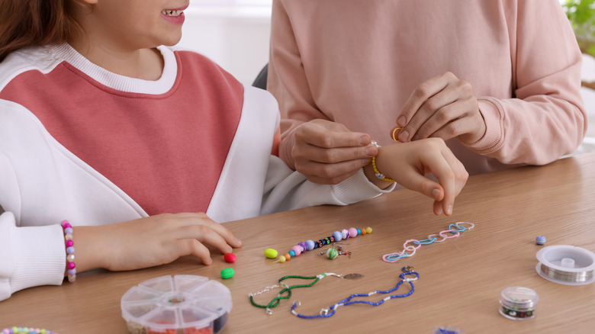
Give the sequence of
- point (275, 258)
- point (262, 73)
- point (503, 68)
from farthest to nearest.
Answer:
point (262, 73) > point (503, 68) > point (275, 258)

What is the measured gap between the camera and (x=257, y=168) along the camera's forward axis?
1.21 metres

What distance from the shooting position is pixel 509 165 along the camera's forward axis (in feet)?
4.44

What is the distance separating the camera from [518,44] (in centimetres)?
129

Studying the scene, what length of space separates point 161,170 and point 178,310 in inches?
19.8

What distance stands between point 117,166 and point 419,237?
1.78ft

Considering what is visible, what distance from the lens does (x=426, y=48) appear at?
51.5 inches

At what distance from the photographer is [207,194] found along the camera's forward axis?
1.15 metres

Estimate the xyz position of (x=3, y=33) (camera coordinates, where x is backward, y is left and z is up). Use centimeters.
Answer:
(-102, 52, 24)

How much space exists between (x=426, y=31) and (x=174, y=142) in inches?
24.6

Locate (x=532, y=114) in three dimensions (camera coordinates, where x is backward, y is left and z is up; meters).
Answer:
(-1.19, -0.49, 0.11)

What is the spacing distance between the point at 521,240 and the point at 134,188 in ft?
2.18

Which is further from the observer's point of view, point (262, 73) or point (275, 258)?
point (262, 73)

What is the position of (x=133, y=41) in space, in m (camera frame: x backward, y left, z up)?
(-1.05, 0.30, 0.23)

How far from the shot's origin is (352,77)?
53.4 inches

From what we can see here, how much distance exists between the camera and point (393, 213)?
1.00 metres

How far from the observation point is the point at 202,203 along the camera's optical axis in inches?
44.9

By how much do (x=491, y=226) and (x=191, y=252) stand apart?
0.47 m

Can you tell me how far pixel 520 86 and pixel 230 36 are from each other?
2520mm

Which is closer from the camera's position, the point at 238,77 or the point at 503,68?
the point at 503,68

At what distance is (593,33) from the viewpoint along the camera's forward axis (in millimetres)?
2791

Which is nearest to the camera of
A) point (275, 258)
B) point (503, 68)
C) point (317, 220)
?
point (275, 258)

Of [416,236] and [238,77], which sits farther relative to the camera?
[238,77]
